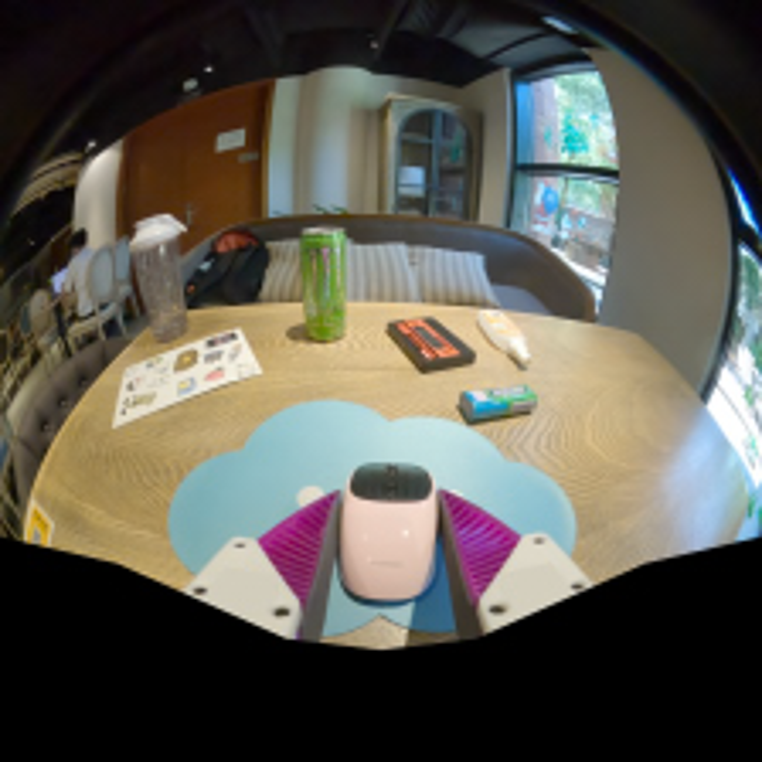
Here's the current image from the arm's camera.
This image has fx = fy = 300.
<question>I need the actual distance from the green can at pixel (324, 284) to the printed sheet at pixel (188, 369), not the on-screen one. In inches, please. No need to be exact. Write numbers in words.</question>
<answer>Nine inches</answer>
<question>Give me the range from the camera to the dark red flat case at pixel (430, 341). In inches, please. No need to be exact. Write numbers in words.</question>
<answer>Fifteen inches</answer>
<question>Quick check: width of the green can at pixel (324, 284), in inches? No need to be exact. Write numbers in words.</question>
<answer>Two inches</answer>
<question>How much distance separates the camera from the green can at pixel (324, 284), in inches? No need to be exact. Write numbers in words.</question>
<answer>Fourteen inches</answer>
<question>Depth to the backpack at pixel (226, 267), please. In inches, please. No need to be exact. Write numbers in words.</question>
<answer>Forty-four inches</answer>
